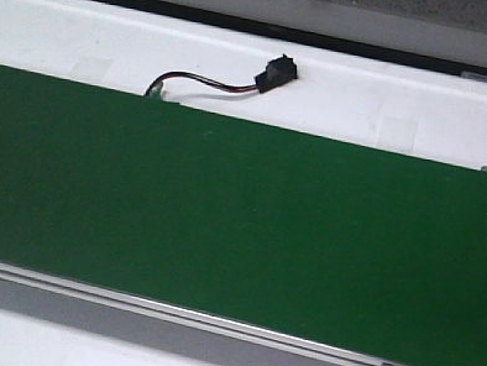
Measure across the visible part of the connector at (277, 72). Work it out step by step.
True size ≈ 3.9 cm
Endpoints: (256, 83), (294, 64)
Size in pixels = √((294 − 256)² + (83 − 64)²) = 42 px
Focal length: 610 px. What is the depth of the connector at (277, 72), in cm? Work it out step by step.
Distance = focal length × true size / size in pixels = 610 × 3.9 / 42 = 56.6 cm
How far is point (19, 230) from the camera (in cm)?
36.4
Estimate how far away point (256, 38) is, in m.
0.578
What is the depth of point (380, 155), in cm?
40.4
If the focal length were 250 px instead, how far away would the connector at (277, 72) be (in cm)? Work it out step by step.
Distance = focal length × true size / size in pixels = 250 × 3.9 / 42 = 23.2 cm
